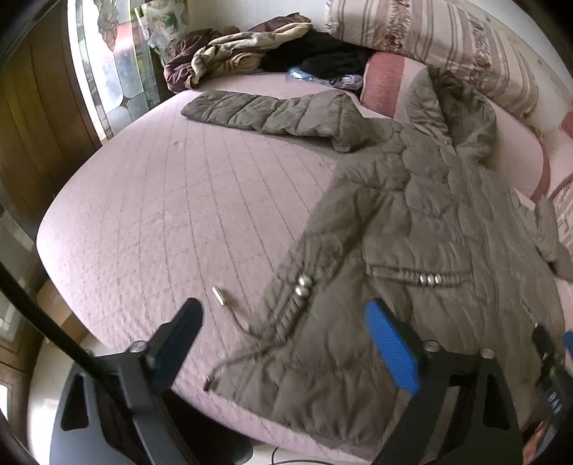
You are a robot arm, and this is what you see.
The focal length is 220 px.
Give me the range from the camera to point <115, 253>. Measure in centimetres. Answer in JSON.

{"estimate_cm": 20.6}

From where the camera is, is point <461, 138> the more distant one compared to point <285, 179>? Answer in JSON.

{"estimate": true}

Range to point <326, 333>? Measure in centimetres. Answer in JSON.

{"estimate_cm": 14.0}

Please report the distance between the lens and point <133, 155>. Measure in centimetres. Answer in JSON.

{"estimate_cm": 32.4}

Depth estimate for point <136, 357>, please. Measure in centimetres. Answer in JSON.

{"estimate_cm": 5.9}

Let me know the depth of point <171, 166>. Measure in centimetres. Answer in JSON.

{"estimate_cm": 29.6}

